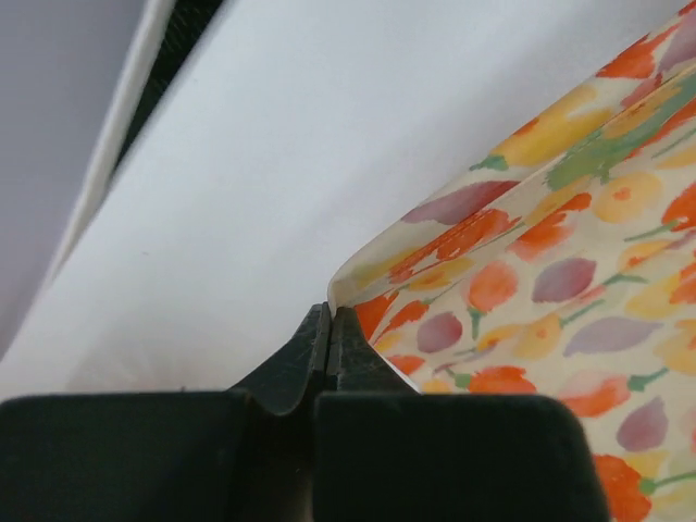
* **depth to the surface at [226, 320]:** 29 cm
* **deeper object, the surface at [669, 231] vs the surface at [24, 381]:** The surface at [24, 381]
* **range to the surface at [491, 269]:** 21 cm
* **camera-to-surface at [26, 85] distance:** 25 cm
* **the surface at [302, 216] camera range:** 26 cm
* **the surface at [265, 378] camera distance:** 8 cm
